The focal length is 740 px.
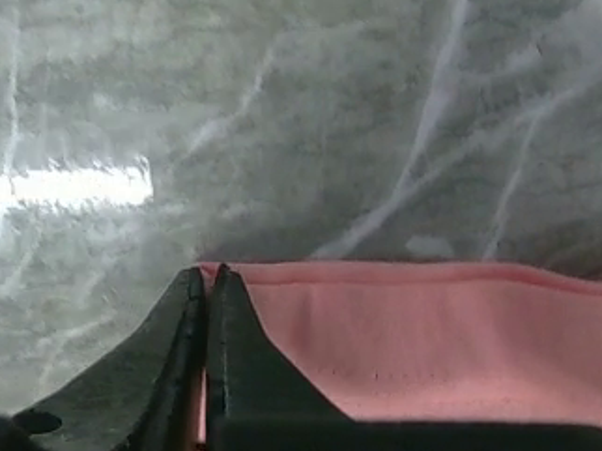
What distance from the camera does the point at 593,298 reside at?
15.1cm

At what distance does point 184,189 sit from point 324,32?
0.041m

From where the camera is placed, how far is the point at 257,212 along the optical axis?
14.7 centimetres

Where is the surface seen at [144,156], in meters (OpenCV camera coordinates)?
(-0.031, -0.014, 0.141)

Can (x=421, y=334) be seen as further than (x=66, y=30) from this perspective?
Yes

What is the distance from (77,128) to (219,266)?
4.0 cm

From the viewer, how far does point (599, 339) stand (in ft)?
0.501

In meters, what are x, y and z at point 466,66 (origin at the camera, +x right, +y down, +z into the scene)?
(0.030, -0.029, 0.135)

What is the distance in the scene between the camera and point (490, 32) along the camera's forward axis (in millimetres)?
133

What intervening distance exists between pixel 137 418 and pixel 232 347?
0.089ft

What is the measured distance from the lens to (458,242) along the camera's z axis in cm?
15.0

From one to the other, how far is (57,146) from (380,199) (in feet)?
0.211

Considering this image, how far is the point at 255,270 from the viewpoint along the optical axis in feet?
0.497

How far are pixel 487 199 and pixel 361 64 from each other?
0.037m

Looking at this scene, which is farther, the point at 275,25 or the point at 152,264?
the point at 152,264

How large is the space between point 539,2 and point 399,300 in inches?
2.43

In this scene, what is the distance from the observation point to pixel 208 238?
0.490ft

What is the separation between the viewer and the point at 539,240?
0.493 ft

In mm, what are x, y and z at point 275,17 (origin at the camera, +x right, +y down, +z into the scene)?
(-5, -37, 130)

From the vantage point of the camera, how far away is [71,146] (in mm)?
140
